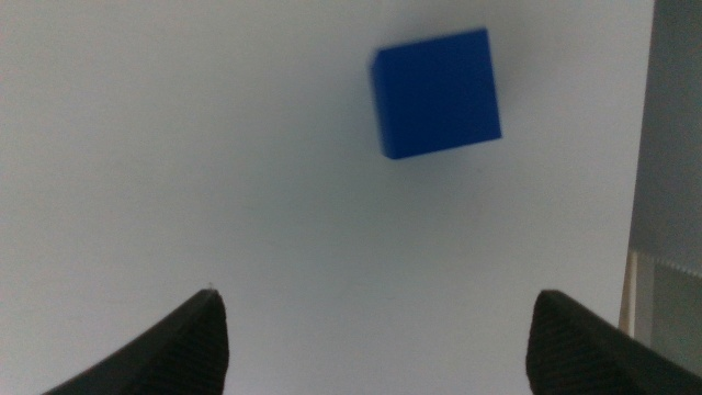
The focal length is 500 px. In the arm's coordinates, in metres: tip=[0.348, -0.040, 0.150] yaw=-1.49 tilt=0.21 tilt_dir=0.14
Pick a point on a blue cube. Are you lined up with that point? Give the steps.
Blue cube: pixel (432, 75)
Going straight down, the gripper lands at: (367, 215)
Offset right in the picture ≈ 0.025 m
Offset up in the picture ≈ 0.069 m
Picture right, in the arm's axes = (cos(yaw), sin(yaw)) = (cos(-1.49), sin(-1.49)) = (0.081, -0.997)
Picture up, in the arm's axes = (-sin(yaw), cos(yaw)) = (0.997, 0.081)
Move = offset right · picture right + offset up · picture up = 0.025 · (0.081, -0.997) + 0.069 · (0.997, 0.081) = (0.071, -0.019) m
Goal = tip + move = (0.348, -0.040) + (0.071, -0.019) = (0.419, -0.059) m
Length of the move = √(0.071² + (-0.019)²) = 0.073 m
Lined up (within 0.02 m)? 0.073 ≥ 0.02, so no
